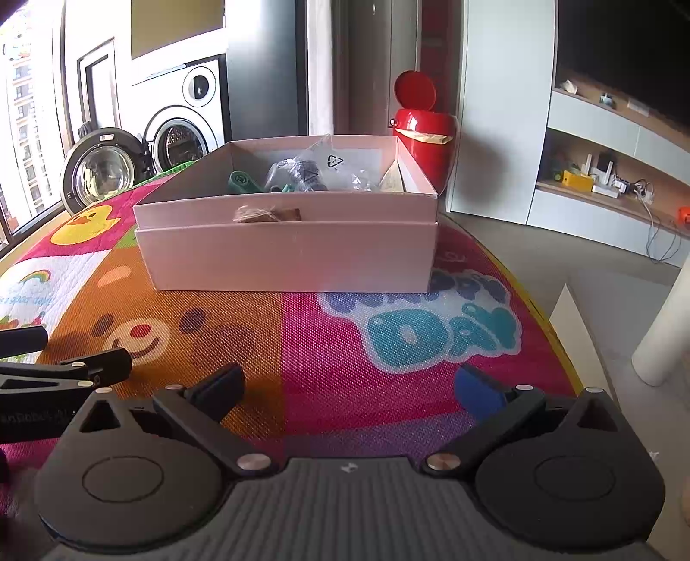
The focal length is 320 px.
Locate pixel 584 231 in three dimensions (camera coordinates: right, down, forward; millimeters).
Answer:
(1326, -333, 1438)

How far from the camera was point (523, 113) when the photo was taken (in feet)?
3.965

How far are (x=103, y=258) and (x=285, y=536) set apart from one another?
332 millimetres

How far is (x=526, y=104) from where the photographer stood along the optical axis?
1.173 meters

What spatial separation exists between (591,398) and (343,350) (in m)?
0.124

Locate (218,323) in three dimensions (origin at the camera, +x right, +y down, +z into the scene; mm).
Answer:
(-81, 20, 186)

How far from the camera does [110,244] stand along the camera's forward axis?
0.276 meters

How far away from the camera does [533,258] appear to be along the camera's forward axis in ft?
4.250

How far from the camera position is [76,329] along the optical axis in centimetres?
17.4

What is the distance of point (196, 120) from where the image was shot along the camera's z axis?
1.157 meters

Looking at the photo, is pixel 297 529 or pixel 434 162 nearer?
pixel 297 529

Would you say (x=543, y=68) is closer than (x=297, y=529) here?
No

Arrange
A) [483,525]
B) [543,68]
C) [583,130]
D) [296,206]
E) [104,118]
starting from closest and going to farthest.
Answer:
[483,525]
[296,206]
[543,68]
[583,130]
[104,118]

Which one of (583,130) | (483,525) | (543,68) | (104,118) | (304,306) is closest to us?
(483,525)

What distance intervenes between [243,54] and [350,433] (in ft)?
4.463

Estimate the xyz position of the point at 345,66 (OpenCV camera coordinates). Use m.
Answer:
(-0.018, -0.918, 1.084)

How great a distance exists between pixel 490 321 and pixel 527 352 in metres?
0.031

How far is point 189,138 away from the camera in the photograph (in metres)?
1.283

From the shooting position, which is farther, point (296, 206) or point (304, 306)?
point (304, 306)

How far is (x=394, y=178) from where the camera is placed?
31.8 cm

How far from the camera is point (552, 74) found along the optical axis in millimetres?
1027

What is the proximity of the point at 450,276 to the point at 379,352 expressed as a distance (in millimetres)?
92

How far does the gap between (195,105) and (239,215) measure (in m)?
1.348
